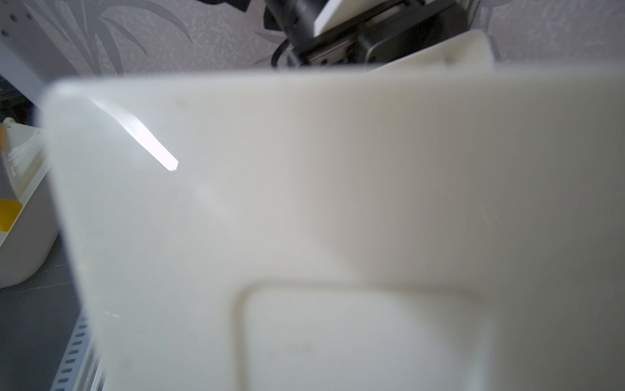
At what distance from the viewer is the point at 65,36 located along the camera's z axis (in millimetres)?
522

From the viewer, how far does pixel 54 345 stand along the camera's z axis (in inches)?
13.87

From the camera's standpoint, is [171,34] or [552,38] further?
[171,34]

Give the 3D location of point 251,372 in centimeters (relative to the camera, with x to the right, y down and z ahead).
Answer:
(-1.4, 4.2, 5.6)

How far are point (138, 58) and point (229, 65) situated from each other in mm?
230

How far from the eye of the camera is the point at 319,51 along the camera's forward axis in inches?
5.47

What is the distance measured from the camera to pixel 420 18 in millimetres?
138

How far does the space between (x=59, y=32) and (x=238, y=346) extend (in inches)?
32.58

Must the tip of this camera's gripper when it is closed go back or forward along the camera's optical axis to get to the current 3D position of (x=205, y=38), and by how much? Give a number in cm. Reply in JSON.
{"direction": "forward", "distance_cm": 46.3}

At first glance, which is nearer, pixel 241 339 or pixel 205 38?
pixel 241 339

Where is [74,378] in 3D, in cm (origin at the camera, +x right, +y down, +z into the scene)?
(-33.8, 24.9, 32.0)

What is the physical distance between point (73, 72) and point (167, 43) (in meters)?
0.264

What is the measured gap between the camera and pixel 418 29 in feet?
0.456

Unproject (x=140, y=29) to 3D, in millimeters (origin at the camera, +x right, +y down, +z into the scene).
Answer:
(-398, -377, 530)

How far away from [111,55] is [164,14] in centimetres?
18.5

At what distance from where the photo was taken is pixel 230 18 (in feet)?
1.751

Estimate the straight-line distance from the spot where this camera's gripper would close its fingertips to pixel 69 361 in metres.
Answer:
0.472

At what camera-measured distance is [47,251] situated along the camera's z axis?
0.451 metres

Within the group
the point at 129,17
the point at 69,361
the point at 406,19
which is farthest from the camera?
the point at 129,17

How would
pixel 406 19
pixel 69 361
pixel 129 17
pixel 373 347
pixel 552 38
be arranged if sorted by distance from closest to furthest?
pixel 373 347 < pixel 406 19 < pixel 69 361 < pixel 552 38 < pixel 129 17

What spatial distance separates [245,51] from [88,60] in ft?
1.307

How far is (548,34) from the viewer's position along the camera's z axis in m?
0.389

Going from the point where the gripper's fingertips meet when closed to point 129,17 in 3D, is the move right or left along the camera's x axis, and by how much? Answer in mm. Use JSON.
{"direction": "left", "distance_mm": 413}

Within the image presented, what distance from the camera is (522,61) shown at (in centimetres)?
44.3

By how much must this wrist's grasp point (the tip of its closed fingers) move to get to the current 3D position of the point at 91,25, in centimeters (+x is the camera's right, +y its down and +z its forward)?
(-50.2, -42.6, 42.0)

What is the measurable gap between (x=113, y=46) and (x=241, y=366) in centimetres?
78.2
